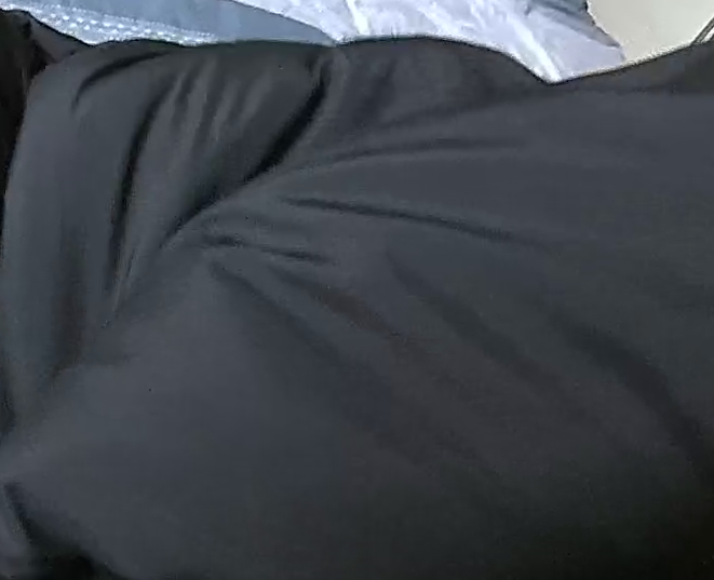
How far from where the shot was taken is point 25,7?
0.292 metres

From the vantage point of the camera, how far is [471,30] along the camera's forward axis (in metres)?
0.614

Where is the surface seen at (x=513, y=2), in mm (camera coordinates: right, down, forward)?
(225, -363, 796)

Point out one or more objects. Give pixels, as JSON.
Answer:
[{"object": "black puffer jacket", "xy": [275, 308]}]

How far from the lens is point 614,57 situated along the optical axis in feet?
3.117

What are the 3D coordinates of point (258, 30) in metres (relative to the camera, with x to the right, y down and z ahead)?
(-0.056, -0.163, 0.394)

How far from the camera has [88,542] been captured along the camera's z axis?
3.37 inches

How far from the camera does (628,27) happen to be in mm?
1671

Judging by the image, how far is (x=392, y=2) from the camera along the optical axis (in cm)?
54.3

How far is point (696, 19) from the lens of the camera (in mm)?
1492

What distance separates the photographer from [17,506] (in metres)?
0.088
